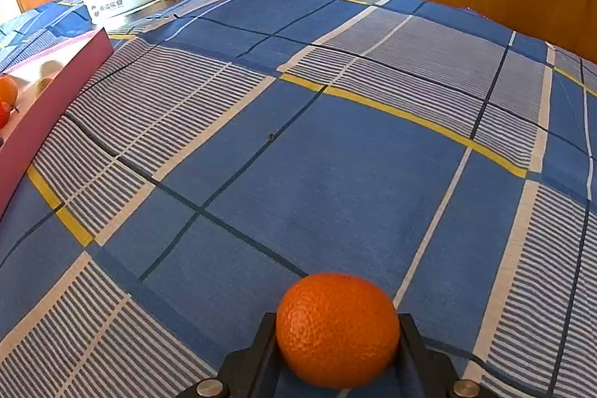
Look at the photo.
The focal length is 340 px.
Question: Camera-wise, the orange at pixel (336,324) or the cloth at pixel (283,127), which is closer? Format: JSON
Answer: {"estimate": "orange"}

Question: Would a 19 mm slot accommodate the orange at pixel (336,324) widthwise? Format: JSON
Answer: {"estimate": false}

